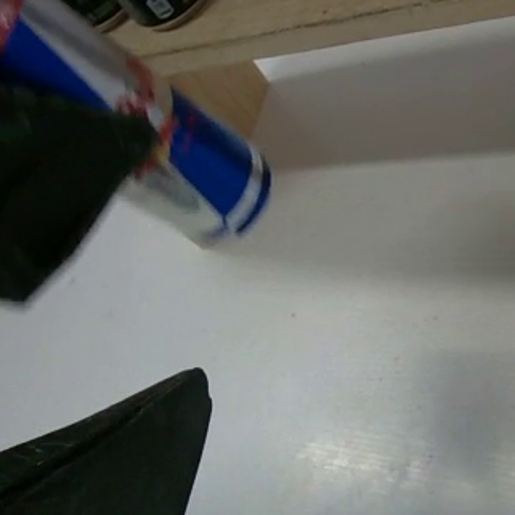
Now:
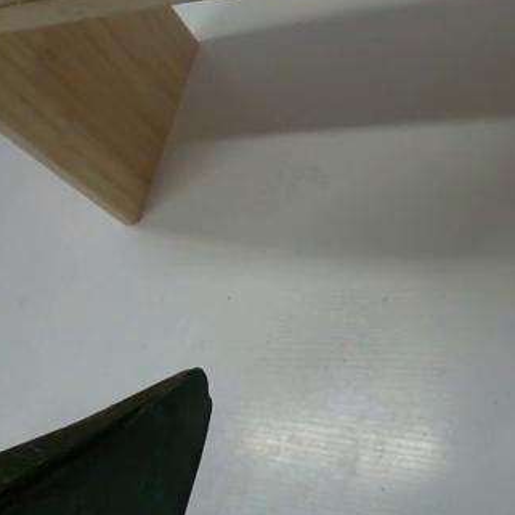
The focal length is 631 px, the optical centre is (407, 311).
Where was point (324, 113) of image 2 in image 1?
[382, 146]
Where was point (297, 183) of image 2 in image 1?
[357, 211]
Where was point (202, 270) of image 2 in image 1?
[270, 289]
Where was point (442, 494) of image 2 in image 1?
[485, 498]
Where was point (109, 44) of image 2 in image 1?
[193, 87]
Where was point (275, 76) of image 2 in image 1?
[337, 113]
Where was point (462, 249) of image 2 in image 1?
[508, 272]
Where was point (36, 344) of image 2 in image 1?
[120, 355]
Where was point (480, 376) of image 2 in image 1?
out of view
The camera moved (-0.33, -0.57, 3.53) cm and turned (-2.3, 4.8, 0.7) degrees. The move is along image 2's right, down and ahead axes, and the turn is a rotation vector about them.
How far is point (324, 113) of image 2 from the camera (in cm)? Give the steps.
Same point in image 1: (382, 146)
Lens distortion: small
With the camera's turn undone = (382, 146) rotated by (2.3, -4.8, -0.7) degrees = (326, 118)
Shift in y = 118 − 113 = 5 px, too small to triangulate
Depth by eye ≈ 51.0 cm
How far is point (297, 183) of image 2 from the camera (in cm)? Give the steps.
Same point in image 1: (357, 211)
Lens distortion: small
With the camera's turn undone = (357, 211) rotated by (2.3, -4.8, -0.7) degrees = (301, 185)
Shift in x = 301 − 297 = 4 px, too small to triangulate
Depth by eye ≈ 49.1 cm
